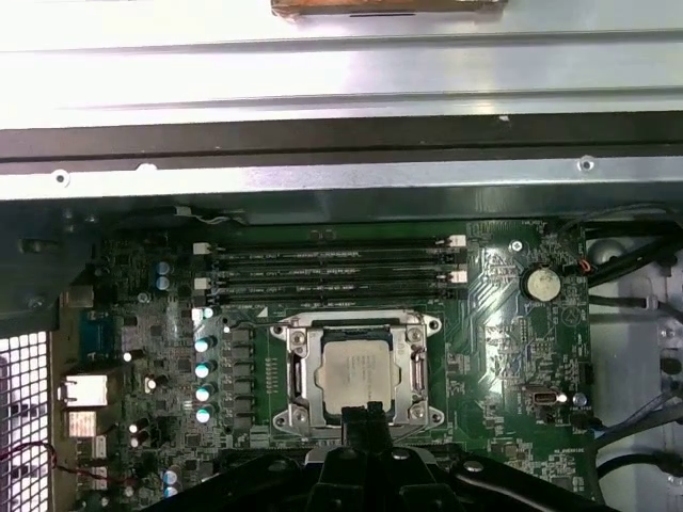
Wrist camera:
Q1. Need depth of the spot at pixel (139,383) from the camera.
A1. 25.5 centimetres

Q2. Estimate depth: the cpu seen at (356,380).
A2. 24.7 centimetres

Q3. If I'm looking through this camera, how far away is the green motherboard seen at (503,340)?
A3. 25.6 centimetres

Q4. What depth would a depth sensor at the camera report for the spot at pixel (352,74)?
A4. 28.5 centimetres

Q5. Between the cpu seen at (356,380) and the spot at pixel (352,74), how far is it?
A5. 20.0 centimetres

